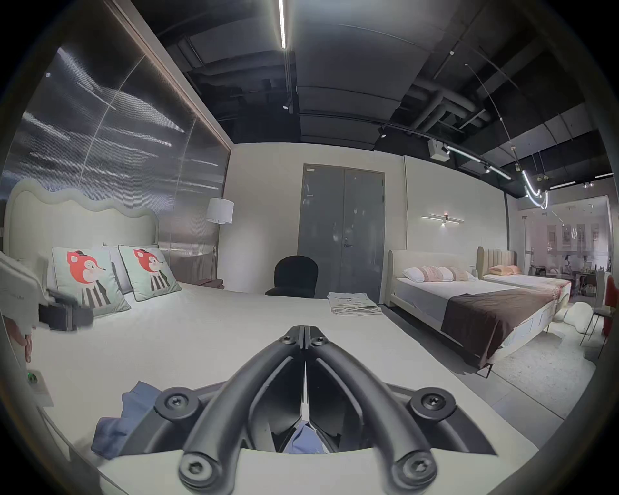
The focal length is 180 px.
The point at (283, 281) has a depth from the camera of 1.95 m.
Seen from the camera, the point at (204, 217) lies at a depth of 2.37 m.
Measured from the camera, the point at (285, 222) is 2.89 m away.
The camera depth at the point at (244, 263) is 2.83 m.
Of the point at (458, 291) and the point at (154, 315), the lower depth value goes to the point at (154, 315).
The straight-line distance between the point at (204, 217) and the point at (154, 315) is 2.05 m.
From where the picture was taken, the point at (187, 120) is about 1.54 m away.
